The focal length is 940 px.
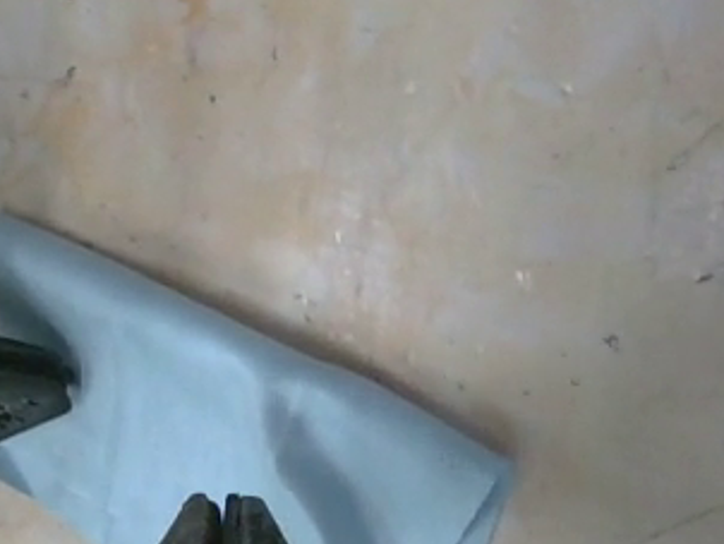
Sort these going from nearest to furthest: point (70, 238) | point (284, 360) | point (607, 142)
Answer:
1. point (607, 142)
2. point (284, 360)
3. point (70, 238)

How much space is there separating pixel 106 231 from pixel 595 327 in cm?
10.9

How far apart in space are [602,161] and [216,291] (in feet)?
0.265

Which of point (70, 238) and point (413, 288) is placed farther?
point (70, 238)

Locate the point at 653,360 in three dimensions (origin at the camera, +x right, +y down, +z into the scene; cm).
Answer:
(4.5, 1.4, 15.2)

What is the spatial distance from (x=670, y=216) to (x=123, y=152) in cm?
11.3

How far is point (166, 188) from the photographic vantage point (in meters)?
0.198

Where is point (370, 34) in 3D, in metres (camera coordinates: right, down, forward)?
(0.001, -0.041, 0.171)

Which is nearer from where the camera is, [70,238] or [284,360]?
[284,360]

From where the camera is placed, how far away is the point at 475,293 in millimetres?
166

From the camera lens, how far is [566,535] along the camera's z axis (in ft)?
0.527

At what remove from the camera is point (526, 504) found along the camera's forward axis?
0.164 m

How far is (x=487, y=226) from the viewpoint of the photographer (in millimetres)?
164

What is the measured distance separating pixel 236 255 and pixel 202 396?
0.098 ft

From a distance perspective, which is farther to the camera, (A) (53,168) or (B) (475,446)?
(A) (53,168)

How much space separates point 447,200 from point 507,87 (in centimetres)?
2.1

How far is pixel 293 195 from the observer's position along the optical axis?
182mm

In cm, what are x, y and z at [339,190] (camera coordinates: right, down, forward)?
(-0.5, -1.5, 17.7)

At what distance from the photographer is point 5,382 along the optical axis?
198mm

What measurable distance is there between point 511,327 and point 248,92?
0.069m

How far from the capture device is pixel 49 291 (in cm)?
20.8

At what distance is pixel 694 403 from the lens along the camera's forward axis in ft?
0.490

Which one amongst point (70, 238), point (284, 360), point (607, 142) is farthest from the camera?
point (70, 238)
